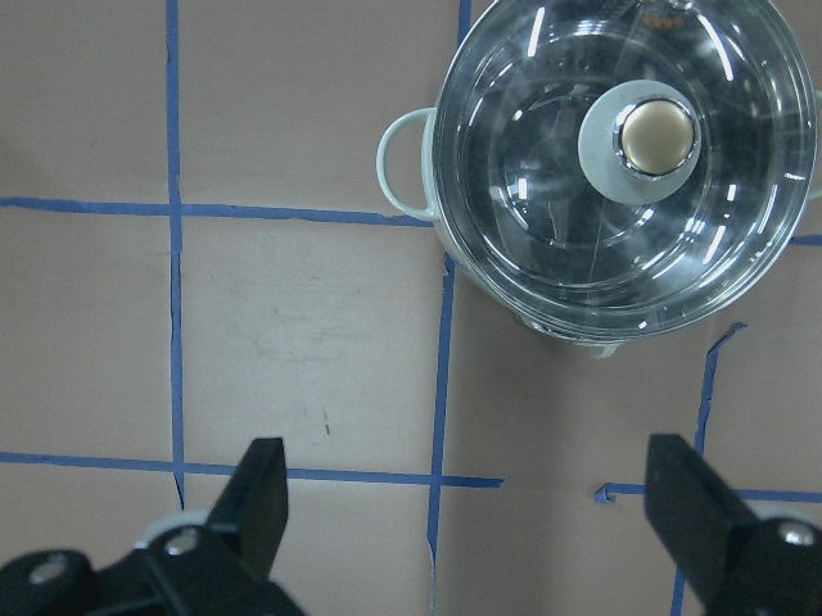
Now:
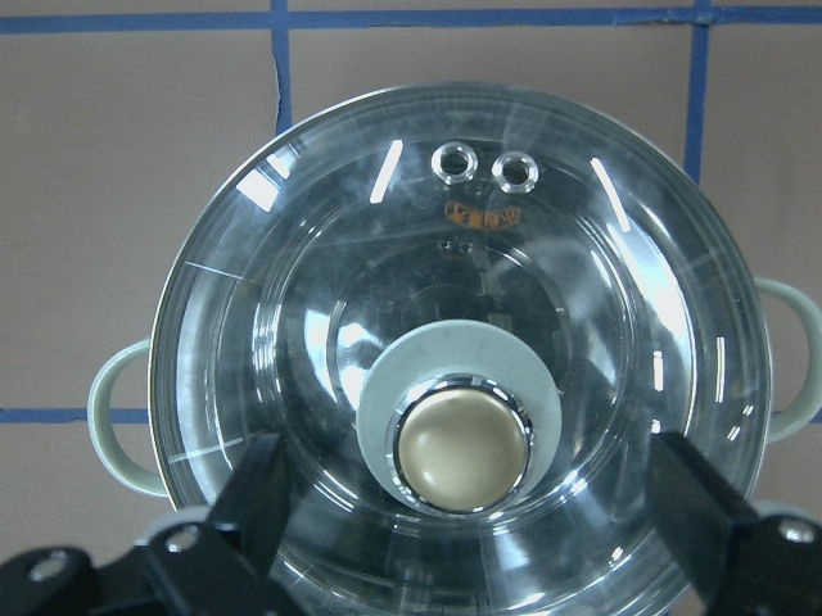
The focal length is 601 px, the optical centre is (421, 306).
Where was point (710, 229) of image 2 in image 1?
[789, 52]
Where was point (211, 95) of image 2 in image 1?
out of view
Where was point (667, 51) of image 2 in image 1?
out of view
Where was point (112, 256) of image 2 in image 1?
[331, 95]
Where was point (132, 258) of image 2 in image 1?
[346, 98]
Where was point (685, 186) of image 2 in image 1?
[776, 24]
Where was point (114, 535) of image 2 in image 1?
[311, 309]
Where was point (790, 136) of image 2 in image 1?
out of view
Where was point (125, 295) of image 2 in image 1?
[338, 125]
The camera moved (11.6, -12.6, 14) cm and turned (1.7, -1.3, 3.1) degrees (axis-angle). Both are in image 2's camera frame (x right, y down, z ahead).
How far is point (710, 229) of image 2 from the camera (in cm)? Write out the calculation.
Match in image 1: (789, 52)
Lens distortion: small
Corrected for the turn = (789, 52) rotated by (-1.7, 1.3, -3.1) degrees = (789, 50)
Shift in y = 50 - 229 = -179 px
Pixels from centre = 50 - 306 = -256 px
Depth = (focal length × move down - pixels from centre × move ahead) / shift = (601 × (-12.6) - (-256) × 14) / (-179) = (-7572.6 - (-3584)) / (-179) = -3988.6 / (-179) = 22.3 cm
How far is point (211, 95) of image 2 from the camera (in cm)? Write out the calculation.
Match in image 1: out of view, so can't triangulate
Depth ≈ 35.1 cm
